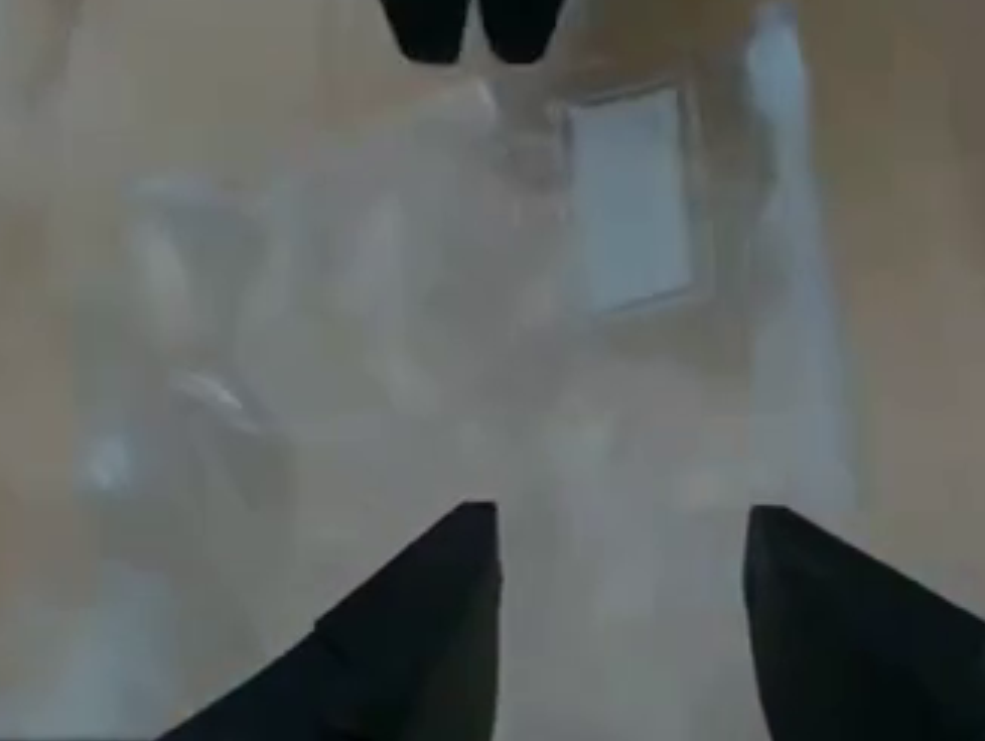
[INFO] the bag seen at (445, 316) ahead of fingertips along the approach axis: 9cm
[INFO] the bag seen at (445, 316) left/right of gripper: left
